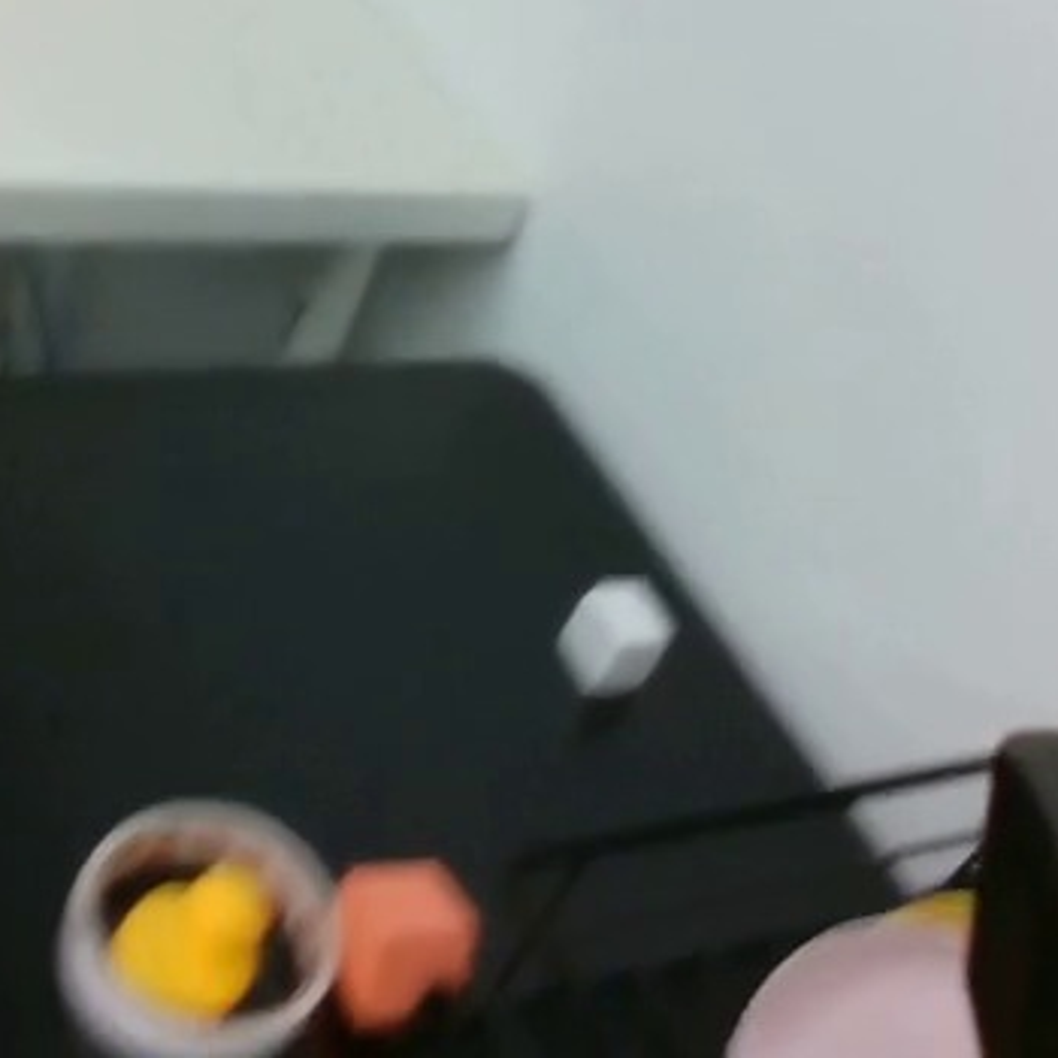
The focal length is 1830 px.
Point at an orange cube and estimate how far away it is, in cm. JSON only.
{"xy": [412, 923], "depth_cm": 62.6}
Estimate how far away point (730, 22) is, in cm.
87.2
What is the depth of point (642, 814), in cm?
74.0
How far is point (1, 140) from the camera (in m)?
0.91
